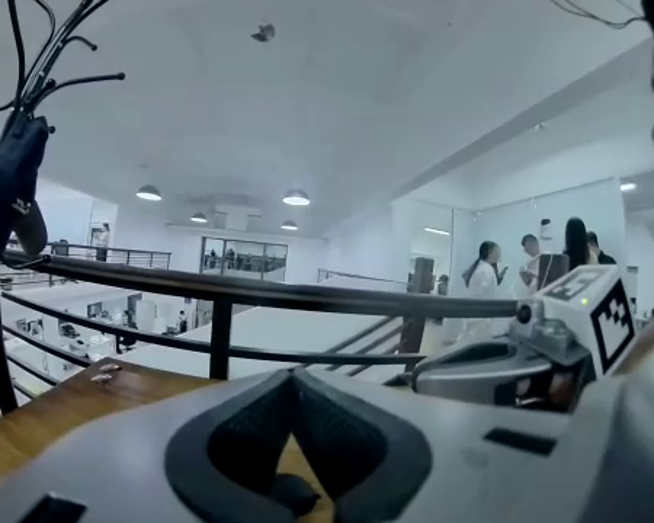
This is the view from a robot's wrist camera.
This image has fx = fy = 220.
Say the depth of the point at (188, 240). approximately 500.0 cm
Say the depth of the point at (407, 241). approximately 347.7 cm
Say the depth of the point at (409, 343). approximately 226.1 cm
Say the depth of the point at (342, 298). approximately 68.2 cm
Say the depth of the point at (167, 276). approximately 55.7 cm
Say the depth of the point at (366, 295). approximately 70.6 cm
